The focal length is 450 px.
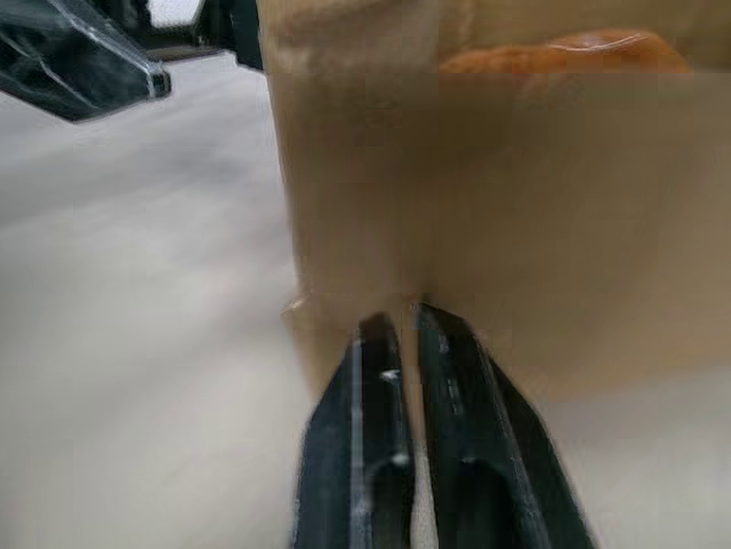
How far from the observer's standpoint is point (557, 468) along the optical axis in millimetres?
61

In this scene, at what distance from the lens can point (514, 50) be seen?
8.05 inches

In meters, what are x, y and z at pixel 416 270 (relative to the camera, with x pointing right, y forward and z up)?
(0.012, 0.093, 0.001)

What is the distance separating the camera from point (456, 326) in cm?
8.0

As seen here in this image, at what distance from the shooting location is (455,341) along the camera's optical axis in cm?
7.6

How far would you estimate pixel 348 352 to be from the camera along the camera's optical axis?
0.076 m

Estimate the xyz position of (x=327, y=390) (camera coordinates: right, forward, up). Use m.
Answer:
(-0.005, 0.074, -0.019)

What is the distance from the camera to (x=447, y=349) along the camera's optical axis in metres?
0.075

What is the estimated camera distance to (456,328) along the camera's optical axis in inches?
3.15

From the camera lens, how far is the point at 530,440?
2.50 inches

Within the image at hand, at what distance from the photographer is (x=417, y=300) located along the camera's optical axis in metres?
0.095
